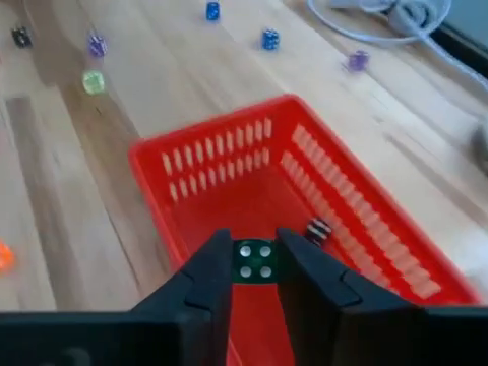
- Assuming they are the same real size, which would fill more of this camera's frame, the dark die at (317,231) or the small green die at (254,258)? Return JSON.
- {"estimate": "the small green die"}
- Suppose someone stood far beyond both objects, looking straight back toward the camera. Which would be farther from them, the dark die at (317,231) or the small green die at (254,258)? Return JSON.
- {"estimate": "the small green die"}
